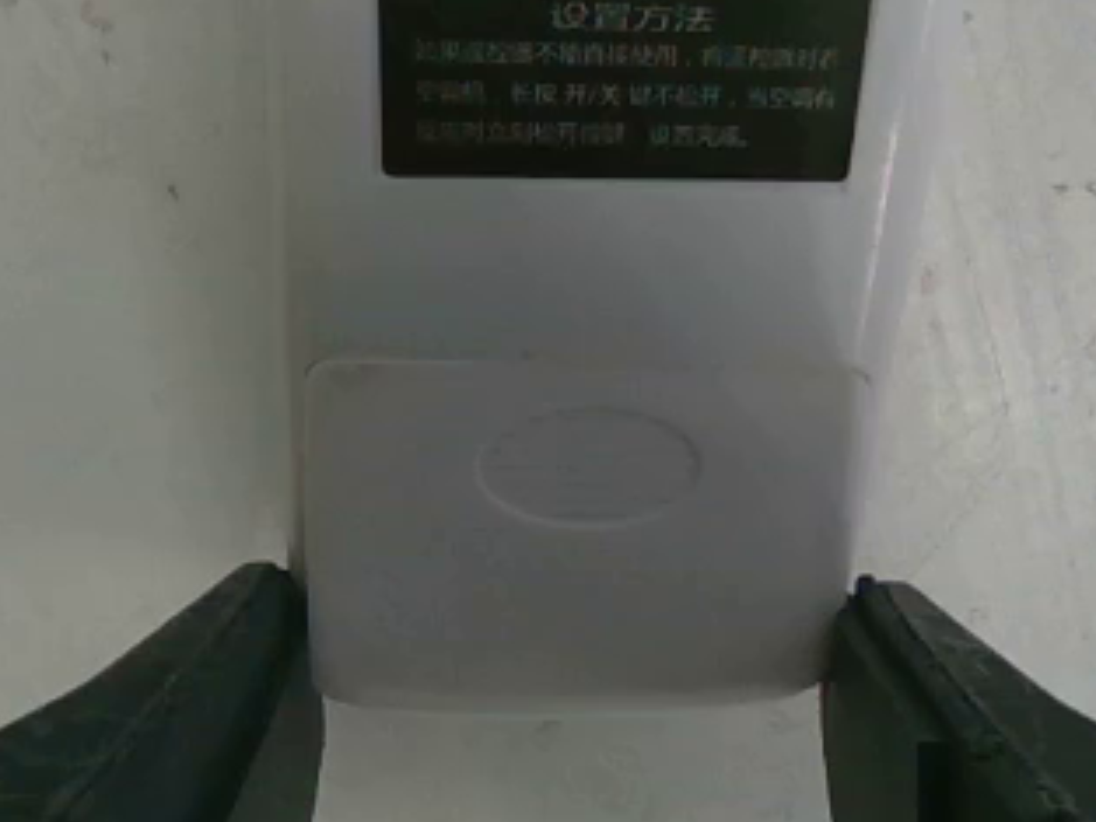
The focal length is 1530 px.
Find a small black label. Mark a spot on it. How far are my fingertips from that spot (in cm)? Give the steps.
Where the fingertips would meet: pixel (570, 600), depth ≈ 14.9 cm
Small black label: pixel (565, 68), depth ≈ 11.6 cm
Ahead = object depth − fingertip depth = 11.6 − 14.9 = -3.3 cm
Right of the fingertips ≈ 0.0 cm
Down from the fingertips ≈ -4.5 cm
Total distance = √(ahead² + right² + down²) = √((-3.3)² + 0.0² + (-4.5)²) = 5.6 cm
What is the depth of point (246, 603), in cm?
13.0
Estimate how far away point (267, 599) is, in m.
0.133
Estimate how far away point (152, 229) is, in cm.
13.9
